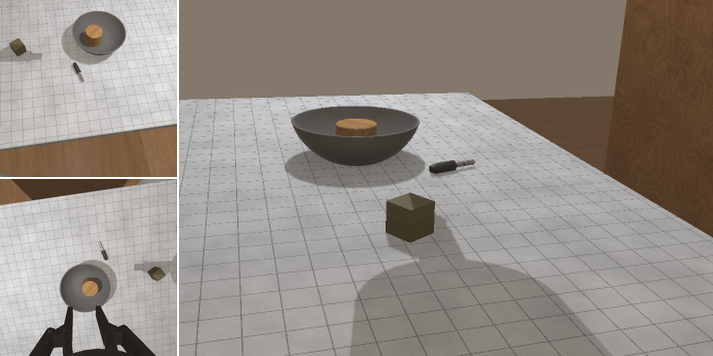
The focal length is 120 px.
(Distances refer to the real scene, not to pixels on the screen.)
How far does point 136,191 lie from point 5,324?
24.38 inches

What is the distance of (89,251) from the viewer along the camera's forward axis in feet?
1.316

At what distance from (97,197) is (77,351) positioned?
53.8 cm

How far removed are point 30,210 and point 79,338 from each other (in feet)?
1.529

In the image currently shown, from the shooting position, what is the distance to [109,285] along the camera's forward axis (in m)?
0.378

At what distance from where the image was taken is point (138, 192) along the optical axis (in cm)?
38.2

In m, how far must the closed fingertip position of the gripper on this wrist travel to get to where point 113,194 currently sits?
0.360

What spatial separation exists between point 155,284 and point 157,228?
0.185m

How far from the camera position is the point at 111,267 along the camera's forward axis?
0.416 meters

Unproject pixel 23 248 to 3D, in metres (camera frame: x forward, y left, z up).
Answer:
(0.382, 0.210, 0.062)

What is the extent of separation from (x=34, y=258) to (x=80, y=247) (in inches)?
6.01

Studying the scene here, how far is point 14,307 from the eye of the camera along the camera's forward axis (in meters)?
0.413

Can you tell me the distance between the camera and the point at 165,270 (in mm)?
433

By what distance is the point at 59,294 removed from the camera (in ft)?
1.372

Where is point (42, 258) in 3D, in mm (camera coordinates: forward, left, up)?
(393, 152, 28)

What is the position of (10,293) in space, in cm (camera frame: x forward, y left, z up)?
(40.4, 26.6, -8.7)

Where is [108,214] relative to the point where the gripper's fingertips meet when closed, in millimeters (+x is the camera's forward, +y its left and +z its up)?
(225, -67, 222)

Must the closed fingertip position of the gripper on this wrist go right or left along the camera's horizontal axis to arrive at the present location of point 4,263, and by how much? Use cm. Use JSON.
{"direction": "left", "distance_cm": 27.0}

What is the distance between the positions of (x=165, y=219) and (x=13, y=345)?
681mm

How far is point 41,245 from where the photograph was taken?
0.385 metres

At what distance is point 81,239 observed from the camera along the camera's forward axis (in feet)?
1.289
